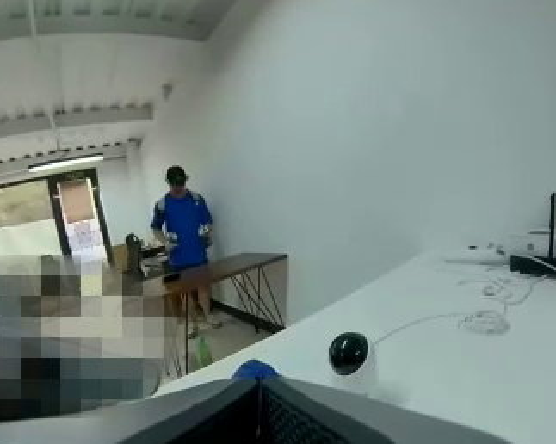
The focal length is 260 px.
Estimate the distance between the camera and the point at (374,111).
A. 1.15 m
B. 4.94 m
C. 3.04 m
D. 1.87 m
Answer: A
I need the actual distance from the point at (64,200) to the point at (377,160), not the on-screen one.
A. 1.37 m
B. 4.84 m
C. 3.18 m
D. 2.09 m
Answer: B
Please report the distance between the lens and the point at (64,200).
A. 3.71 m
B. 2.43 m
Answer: A
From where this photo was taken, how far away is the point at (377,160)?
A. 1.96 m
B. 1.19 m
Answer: B
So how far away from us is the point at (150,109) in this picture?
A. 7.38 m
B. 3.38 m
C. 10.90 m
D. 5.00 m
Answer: B
